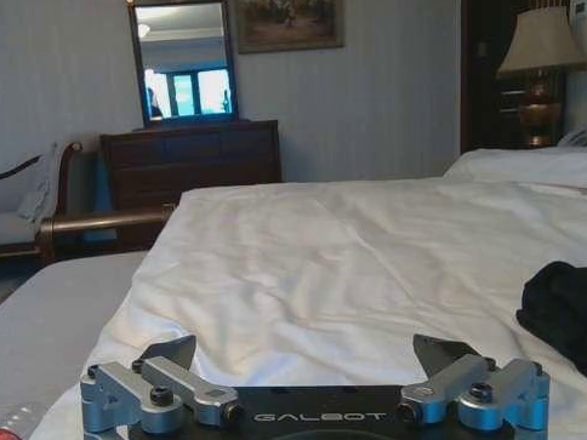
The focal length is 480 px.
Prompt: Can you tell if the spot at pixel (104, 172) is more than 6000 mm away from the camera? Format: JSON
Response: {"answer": false}

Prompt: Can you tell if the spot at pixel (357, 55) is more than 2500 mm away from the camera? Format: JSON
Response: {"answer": true}

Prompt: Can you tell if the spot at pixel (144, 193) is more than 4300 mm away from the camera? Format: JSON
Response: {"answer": false}

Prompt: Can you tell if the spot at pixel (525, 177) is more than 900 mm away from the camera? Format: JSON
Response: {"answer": true}

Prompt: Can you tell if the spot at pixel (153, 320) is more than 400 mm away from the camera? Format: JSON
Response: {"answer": true}

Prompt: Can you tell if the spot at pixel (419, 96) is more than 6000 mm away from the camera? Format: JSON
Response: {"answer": false}

